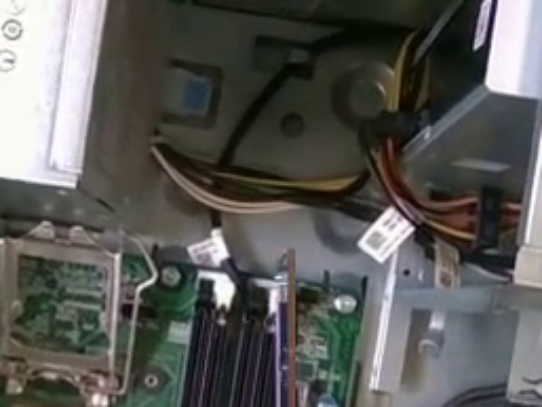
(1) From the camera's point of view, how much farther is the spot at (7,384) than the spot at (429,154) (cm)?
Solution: about 4.6 cm
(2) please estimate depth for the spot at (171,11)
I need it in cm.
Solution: about 36.0 cm
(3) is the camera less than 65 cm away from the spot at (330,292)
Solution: yes
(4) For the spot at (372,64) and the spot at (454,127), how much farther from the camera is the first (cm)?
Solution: about 11.6 cm
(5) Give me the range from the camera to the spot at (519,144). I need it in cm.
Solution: about 25.2 cm
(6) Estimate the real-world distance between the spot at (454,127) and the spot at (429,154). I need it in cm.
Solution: about 3.9 cm
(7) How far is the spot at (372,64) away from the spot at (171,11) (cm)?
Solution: about 8.6 cm
